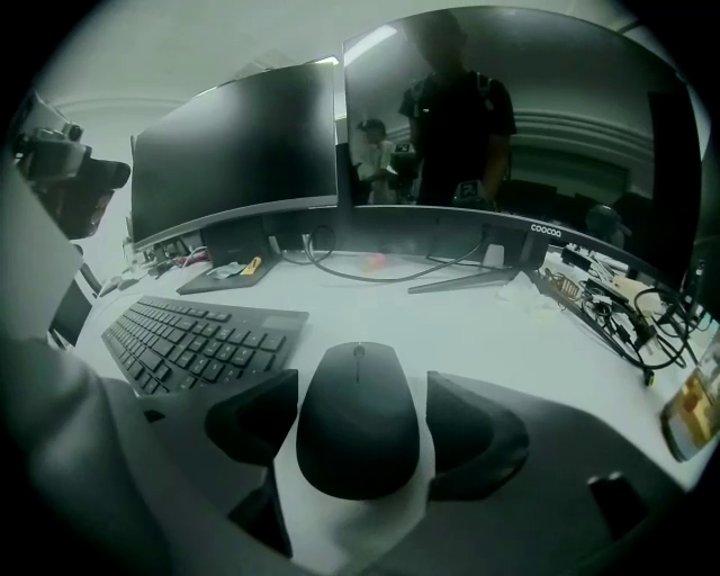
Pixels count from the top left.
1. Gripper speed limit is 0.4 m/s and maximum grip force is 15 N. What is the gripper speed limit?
0.4 m/s
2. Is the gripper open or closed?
Open
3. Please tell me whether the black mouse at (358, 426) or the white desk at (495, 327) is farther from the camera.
white desk
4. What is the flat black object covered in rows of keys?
A computer keyboard
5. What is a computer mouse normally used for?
Moving a computer's cursor
